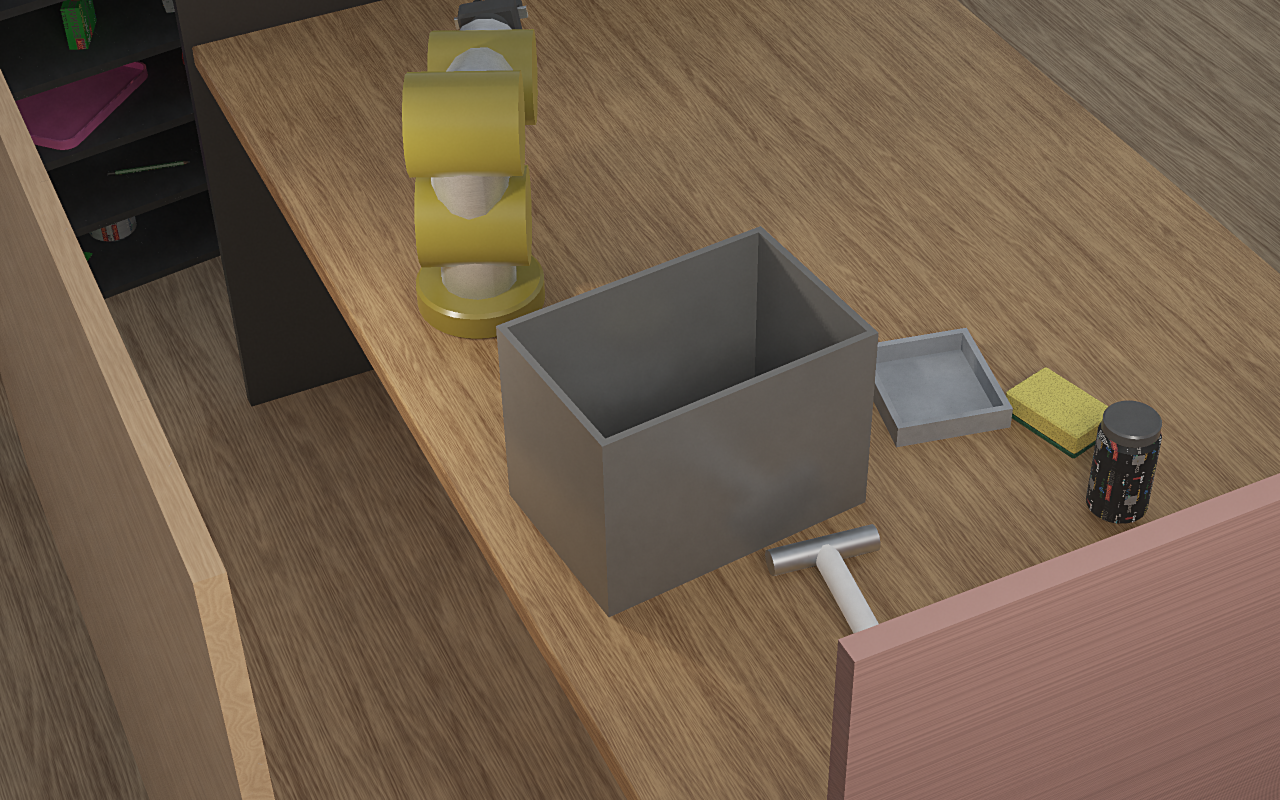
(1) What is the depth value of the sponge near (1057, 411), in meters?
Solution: Its depth is about 2.12 m.
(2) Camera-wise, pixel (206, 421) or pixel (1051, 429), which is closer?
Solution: It's pixel (1051, 429).
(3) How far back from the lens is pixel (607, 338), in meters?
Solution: Maybe 2.02 m.
